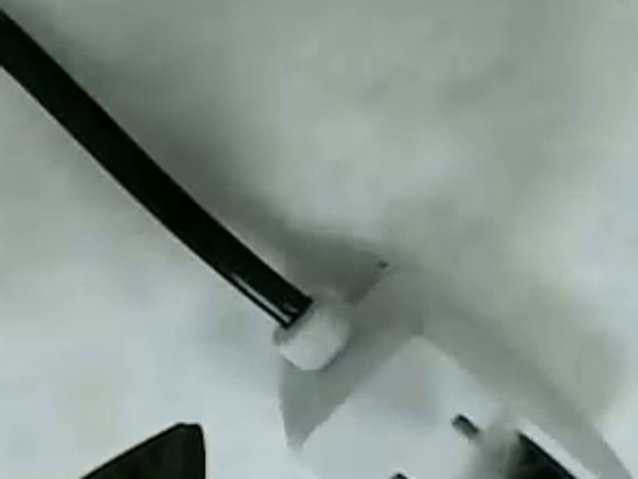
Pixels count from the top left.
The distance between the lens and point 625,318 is 15.7 cm.
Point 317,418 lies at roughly 14.5 cm from the camera.
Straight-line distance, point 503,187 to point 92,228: 6.0 cm.
